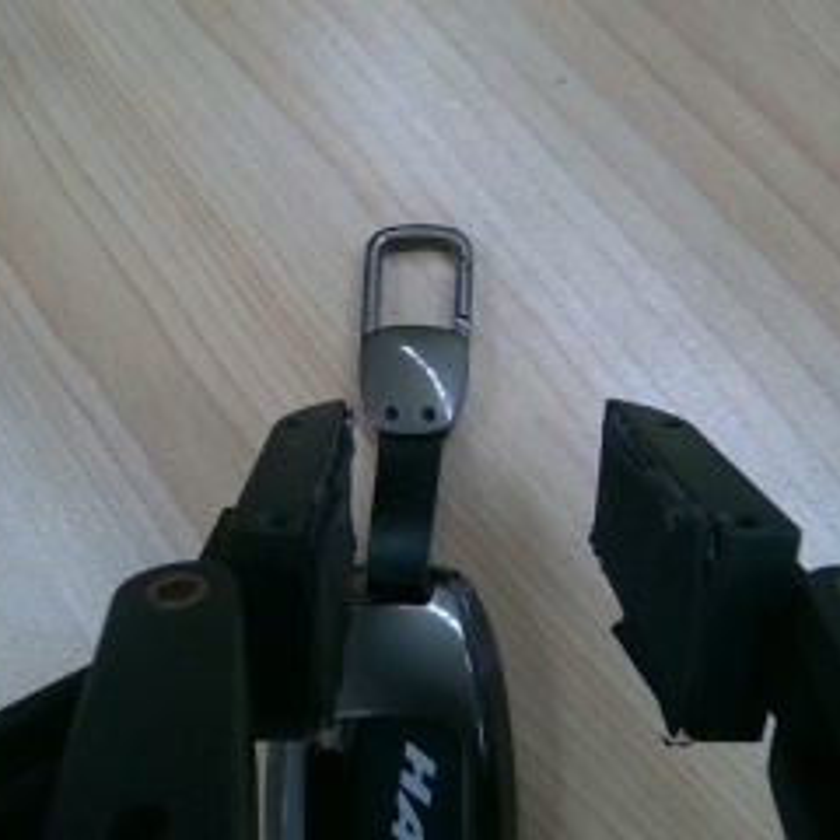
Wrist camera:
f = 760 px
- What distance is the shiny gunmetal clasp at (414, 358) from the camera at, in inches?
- 5.6 in
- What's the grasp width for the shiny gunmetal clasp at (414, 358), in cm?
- 1.9 cm
